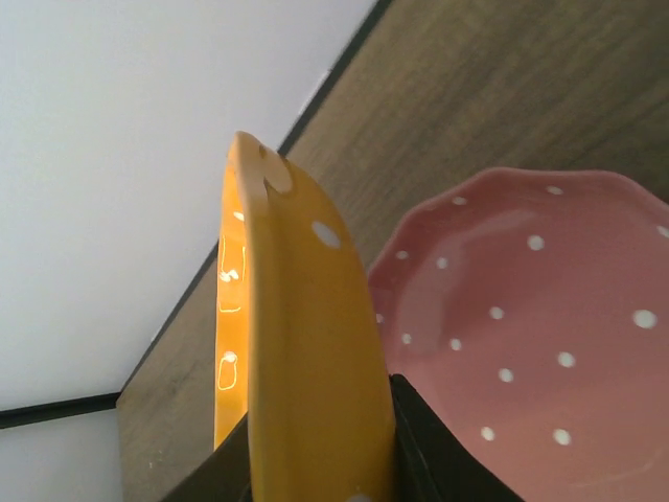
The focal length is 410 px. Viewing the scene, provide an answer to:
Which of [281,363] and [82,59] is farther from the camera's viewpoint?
[82,59]

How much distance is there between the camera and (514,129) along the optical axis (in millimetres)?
203

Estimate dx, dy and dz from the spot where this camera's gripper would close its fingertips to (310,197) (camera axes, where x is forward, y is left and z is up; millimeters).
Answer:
(1, 7, 47)

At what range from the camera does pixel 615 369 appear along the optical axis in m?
0.154

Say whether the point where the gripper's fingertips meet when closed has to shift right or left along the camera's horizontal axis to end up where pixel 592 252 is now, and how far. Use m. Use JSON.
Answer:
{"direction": "right", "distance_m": 0.101}

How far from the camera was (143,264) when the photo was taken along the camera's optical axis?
20.84 inches

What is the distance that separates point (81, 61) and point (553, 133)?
0.311 m

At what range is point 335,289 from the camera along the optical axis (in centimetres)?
8.2

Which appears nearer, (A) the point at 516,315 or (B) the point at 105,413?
(A) the point at 516,315

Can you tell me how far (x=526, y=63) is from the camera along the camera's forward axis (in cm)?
20.0

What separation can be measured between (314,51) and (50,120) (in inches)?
8.63

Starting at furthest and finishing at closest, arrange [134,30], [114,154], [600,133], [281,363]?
1. [114,154]
2. [134,30]
3. [600,133]
4. [281,363]

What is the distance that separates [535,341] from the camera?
0.180 m

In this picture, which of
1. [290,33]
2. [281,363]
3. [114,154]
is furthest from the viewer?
[114,154]

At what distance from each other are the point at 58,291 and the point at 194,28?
0.400 m

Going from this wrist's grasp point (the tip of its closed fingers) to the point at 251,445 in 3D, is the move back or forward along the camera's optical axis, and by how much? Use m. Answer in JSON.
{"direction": "back", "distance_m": 0.035}

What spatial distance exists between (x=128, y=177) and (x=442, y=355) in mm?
338

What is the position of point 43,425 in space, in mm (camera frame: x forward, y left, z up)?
(833, 597, -359)

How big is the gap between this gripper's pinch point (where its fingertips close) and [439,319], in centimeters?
14.0

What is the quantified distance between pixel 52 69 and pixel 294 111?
0.632ft

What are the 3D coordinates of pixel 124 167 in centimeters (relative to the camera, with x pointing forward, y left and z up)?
(38.5, 19.7, 7.9)

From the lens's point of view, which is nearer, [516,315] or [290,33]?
[516,315]

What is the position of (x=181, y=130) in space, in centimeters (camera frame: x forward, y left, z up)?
(36.9, 13.7, 11.0)

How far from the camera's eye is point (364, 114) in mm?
292

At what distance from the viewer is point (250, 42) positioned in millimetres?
317

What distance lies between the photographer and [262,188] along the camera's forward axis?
8.7 centimetres

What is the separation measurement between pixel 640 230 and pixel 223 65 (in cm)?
30.5
